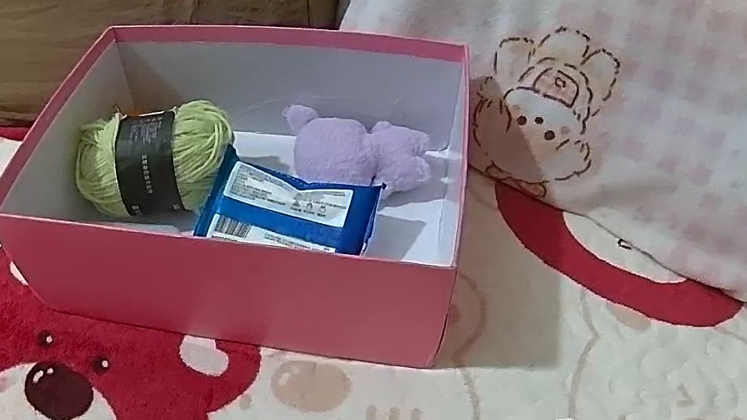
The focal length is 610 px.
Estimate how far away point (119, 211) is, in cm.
40.8
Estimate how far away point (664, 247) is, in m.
0.412
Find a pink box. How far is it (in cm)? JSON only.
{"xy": [230, 290], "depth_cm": 33.0}
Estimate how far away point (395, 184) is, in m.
0.430
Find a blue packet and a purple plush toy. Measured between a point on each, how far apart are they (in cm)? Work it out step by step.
Blue packet: pixel (291, 210), depth ≈ 40.0 cm
Purple plush toy: pixel (352, 143), depth ≈ 42.6 cm
Gap across the image ≈ 6.6 cm
Depth gap = 42.6 - 40.0 = 2.6 cm
Total distance = sqrt(gap across the image^2 + depth gap^2) = sqrt(6.6^2 + 2.6^2) = 7.1 cm
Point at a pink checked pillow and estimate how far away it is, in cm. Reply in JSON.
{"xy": [679, 53], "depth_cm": 34.4}
